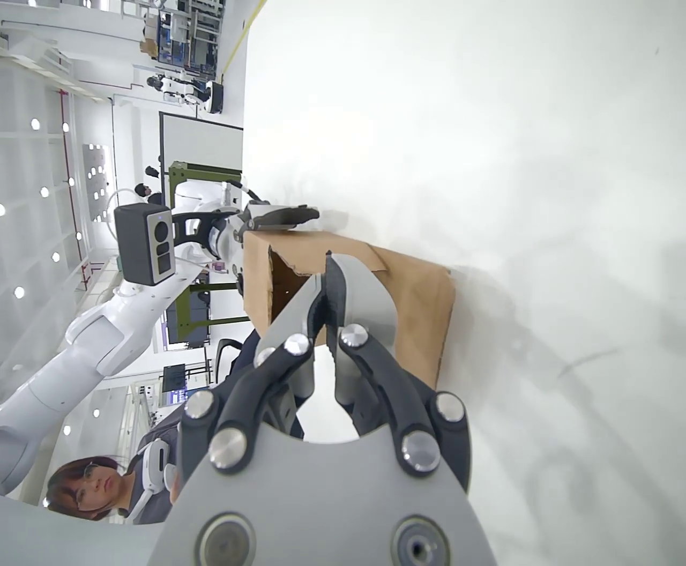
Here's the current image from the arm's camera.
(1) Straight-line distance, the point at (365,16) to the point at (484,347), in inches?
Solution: I get 9.5 in.
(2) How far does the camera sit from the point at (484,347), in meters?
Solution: The point at (484,347) sits about 0.122 m away.
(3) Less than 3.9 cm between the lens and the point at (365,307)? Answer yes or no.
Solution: No
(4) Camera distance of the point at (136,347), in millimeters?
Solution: That's 412 mm.
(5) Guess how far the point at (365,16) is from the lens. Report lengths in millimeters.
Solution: Somewhere near 182 mm.
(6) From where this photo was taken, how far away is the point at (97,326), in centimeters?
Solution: I'd say 39.5 cm.
